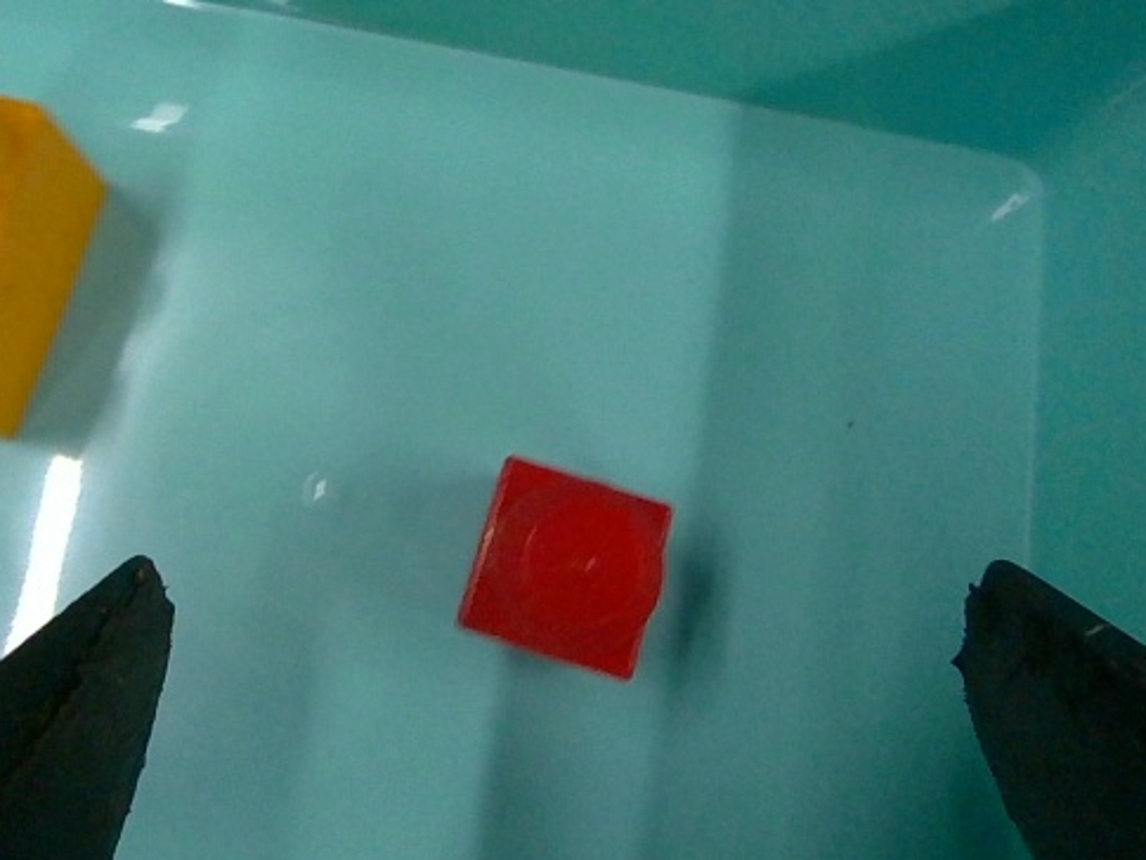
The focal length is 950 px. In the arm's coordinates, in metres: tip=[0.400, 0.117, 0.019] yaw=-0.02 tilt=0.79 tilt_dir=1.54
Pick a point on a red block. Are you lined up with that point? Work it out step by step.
Red block: at (568, 570)
Going straight down, the gripper lands at: (531, 576)
Offset right in the image ≈ 0.006 m
Offset up in the image ≈ 0.001 m
Image right, in the arm's axes = (cos(yaw), sin(yaw)) = (cos(-0.02), sin(-0.02)) = (1.000, -0.020)
Image up, in the arm's axes = (-sin(yaw), cos(yaw)) = (0.020, 1.000)
Move = offset right × image right + offset up × image up = 0.006 × (1.000, -0.020) + 0.001 × (0.020, 1.000) = (0.006, 0.001) m
Target = tip + move = (0.400, 0.117) + (0.006, 0.001) = (0.406, 0.118) m
Length of the move = √(0.006² + 0.001²) = 0.006 m
Lined up (within 0.02 m)? 0.006 < 0.02, so yes
